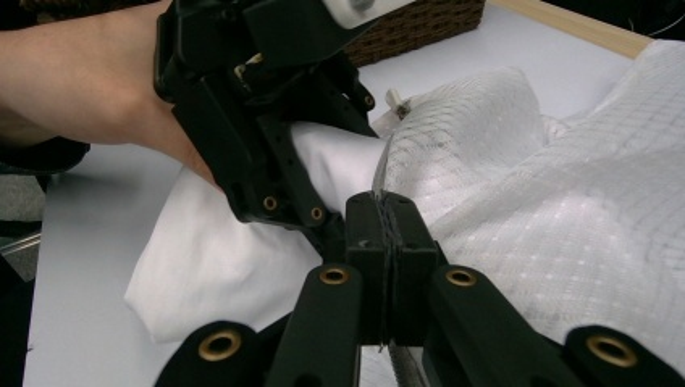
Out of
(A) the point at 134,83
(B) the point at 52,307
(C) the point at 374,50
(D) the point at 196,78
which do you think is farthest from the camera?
(C) the point at 374,50

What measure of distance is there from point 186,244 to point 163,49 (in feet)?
0.266

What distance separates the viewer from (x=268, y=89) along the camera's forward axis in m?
0.127

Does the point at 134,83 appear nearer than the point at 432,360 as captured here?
No

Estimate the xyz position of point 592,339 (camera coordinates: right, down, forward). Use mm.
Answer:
(40, 23, 56)

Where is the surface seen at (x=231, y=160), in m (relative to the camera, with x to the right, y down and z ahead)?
(-0.040, -0.012, 0.126)

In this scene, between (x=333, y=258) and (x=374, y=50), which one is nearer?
(x=333, y=258)

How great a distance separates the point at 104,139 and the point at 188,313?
88 mm

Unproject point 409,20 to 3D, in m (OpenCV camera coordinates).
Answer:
(0.067, -0.172, 0.346)

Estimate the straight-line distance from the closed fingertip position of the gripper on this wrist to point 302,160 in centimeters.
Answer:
4.6

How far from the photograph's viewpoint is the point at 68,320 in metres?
0.203

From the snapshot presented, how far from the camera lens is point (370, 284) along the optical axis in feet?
0.256

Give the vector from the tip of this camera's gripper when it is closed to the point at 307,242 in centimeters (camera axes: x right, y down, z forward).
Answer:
(-2.4, 1.6, 4.5)

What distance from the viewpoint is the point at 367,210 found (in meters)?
0.096

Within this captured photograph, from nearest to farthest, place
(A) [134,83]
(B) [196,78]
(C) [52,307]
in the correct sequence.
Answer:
1. (B) [196,78]
2. (A) [134,83]
3. (C) [52,307]

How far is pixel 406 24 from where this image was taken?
0.348 meters

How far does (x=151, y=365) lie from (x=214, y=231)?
86mm

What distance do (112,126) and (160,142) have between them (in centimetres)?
2.1

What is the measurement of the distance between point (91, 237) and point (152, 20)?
17.4 centimetres

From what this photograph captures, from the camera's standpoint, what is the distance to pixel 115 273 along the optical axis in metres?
0.221

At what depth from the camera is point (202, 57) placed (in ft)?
0.376

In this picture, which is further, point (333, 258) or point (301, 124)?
point (301, 124)

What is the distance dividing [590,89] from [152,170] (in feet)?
1.214

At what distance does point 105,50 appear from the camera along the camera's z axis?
0.457 feet

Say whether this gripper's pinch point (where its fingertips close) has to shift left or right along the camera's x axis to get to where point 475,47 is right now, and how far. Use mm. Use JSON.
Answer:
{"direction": "right", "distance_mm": 130}

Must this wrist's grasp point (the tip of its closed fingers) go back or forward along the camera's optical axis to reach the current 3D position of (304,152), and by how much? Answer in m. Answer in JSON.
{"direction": "forward", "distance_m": 0.035}

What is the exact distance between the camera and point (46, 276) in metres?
0.226
